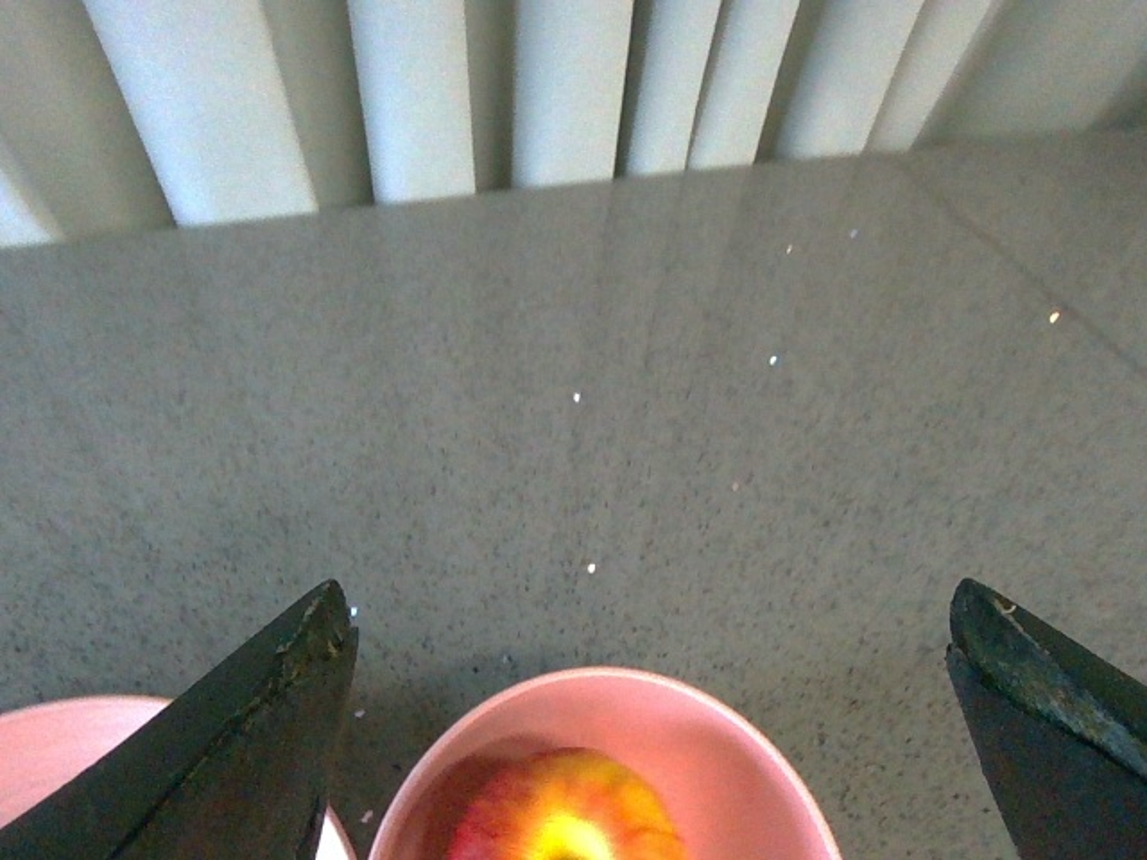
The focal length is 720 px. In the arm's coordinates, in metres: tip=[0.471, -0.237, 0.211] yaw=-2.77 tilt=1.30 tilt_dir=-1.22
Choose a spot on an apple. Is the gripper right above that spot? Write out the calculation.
Apple: at (560, 805)
Where the gripper would land: (554, 838)
Gap right in the image ≈ 0.001 m
Gap up in the image ≈ 0.008 m
Image right, in the arm's axes = (cos(yaw), sin(yaw)) = (cos(-2.77), sin(-2.77)) = (-0.932, -0.363)
Image up, in the arm's axes = (-sin(yaw), cos(yaw)) = (0.363, -0.932)
Move = gap right × image right + gap up × image up = 0.001 × (-0.932, -0.363) + 0.008 × (0.363, -0.932) = (0.002, -0.008) m
New position = tip + move = (0.471, -0.237) + (0.002, -0.008) = (0.473, -0.245) m
Distance to move = √(0.002² + (-0.008)²) = 0.008 m
Lined up (within 0.02 m)? 0.008 < 0.02, so yes
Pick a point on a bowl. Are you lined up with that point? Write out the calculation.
Bowl: at (739, 805)
Where the gripper would land: (554, 838)
Gap right in the image ≈ 0.059 m
Gap up in the image ≈ 0.017 m
Image right, in the arm's axes = (cos(yaw), sin(yaw)) = (cos(-2.77), sin(-2.77)) = (-0.932, -0.363)
Image up, in the arm's axes = (-sin(yaw), cos(yaw)) = (0.363, -0.932)
Move = gap right × image right + gap up × image up = 0.059 × (-0.932, -0.363) + 0.017 × (0.363, -0.932) = (-0.049, -0.037) m
New position = tip + move = (0.471, -0.237) + (-0.049, -0.037) = (0.422, -0.274) m
Distance to move = √((-0.049)² + (-0.037)²) = 0.061 m
Lined up (within 0.02 m)? 0.061 ≥ 0.02, so no
